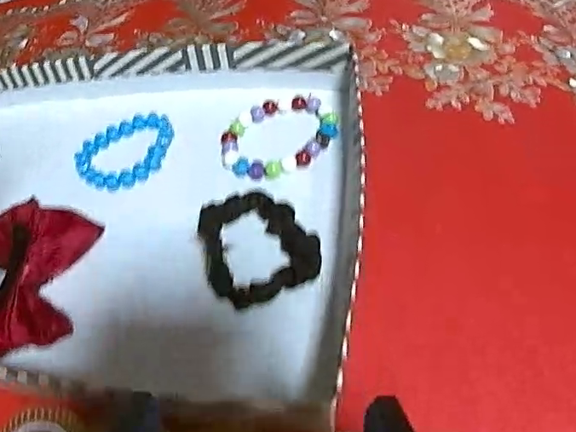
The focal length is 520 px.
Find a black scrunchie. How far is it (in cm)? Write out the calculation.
Location: (302, 245)
Opposite edges: (206, 264), (303, 230)
Apparent size = √((303 - 206)² + (264 - 230)²) = 103 px
Real size ≈ 5.1 cm
Depth = focal length × real size / apparent size = 520 × 5.1 / 103 = 25.7 cm
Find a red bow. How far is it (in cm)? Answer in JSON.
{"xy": [32, 241], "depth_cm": 26.5}
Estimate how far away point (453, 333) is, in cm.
22.7
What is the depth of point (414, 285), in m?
0.242
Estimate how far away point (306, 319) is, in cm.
23.8
